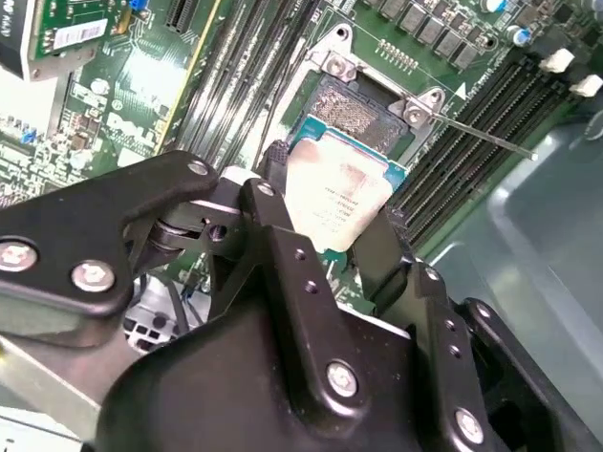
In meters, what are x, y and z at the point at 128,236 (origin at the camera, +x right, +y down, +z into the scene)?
(-0.037, 0.002, 0.080)

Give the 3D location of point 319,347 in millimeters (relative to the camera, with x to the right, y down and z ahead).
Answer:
(3, 21, 65)

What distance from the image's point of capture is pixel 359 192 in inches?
5.71

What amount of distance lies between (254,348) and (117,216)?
0.037 meters

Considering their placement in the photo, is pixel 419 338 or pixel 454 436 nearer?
pixel 454 436

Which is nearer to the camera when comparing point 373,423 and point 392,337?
point 373,423

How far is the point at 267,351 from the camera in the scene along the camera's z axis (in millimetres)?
68

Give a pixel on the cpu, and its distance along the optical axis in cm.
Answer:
[343,196], 14.6 cm

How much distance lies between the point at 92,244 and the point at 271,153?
0.259 feet

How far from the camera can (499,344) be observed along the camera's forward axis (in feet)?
0.334

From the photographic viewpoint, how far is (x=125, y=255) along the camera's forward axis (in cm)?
6.7

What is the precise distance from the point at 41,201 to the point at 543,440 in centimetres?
11.3

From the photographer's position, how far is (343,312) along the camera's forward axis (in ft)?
0.287

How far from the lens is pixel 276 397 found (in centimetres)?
6.1

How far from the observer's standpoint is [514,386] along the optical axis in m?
0.094

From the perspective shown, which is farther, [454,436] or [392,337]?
[392,337]

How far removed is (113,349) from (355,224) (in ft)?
0.348

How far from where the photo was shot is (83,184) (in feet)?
0.252

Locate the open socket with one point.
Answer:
(363, 104)
